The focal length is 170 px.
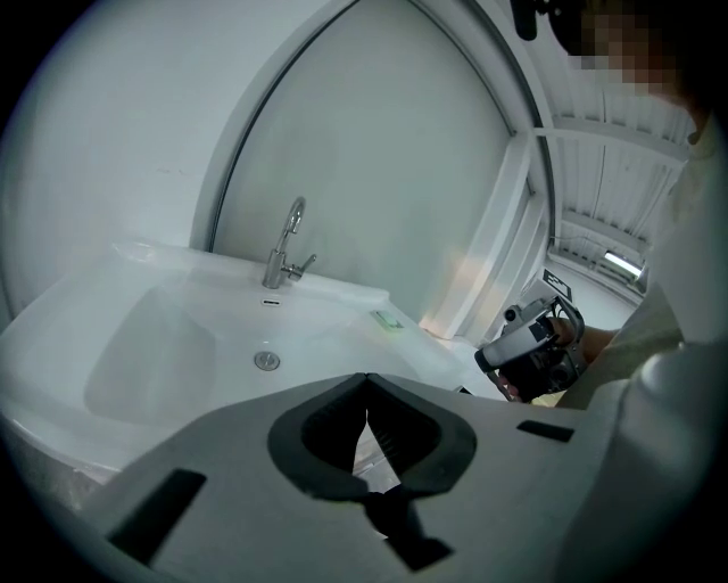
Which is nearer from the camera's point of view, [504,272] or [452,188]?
[452,188]

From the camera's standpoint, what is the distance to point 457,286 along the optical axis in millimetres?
1302

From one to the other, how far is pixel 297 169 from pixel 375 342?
0.660 m

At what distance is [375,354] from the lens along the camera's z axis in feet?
1.625

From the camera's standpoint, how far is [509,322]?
201 millimetres

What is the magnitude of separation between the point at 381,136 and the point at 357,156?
6.21 inches

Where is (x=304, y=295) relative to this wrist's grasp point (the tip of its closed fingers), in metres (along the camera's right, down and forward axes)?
(-0.196, -0.037, 0.405)

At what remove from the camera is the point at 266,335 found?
1.466 feet

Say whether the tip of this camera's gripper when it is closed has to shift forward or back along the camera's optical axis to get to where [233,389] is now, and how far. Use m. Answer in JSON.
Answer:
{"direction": "forward", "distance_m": 0.172}

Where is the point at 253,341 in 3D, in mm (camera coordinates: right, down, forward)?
(-312, 143, 421)

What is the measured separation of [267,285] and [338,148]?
1.871ft

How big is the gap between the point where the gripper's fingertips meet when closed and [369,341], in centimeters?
43.5

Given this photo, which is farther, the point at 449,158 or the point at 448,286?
the point at 448,286

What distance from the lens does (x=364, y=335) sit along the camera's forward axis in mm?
550

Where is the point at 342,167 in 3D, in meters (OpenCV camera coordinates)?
(-0.087, -0.484, 0.593)

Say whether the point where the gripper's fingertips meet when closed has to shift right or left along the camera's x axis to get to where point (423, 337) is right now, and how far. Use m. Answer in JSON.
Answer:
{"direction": "right", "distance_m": 0.206}

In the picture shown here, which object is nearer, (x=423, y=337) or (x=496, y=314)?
(x=423, y=337)

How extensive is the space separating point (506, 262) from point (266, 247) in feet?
7.890

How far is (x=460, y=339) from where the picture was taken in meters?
1.808

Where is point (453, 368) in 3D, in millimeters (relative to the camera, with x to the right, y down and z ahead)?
(260, 230, 447)

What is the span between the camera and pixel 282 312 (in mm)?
462

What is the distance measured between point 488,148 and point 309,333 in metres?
1.686

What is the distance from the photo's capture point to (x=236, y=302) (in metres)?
0.381

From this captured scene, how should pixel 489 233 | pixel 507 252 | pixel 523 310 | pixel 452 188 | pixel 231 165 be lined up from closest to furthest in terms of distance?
pixel 523 310
pixel 231 165
pixel 452 188
pixel 489 233
pixel 507 252

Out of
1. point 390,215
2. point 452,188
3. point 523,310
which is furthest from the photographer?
point 452,188

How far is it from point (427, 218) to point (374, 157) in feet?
1.462

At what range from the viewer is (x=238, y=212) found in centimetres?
49.1
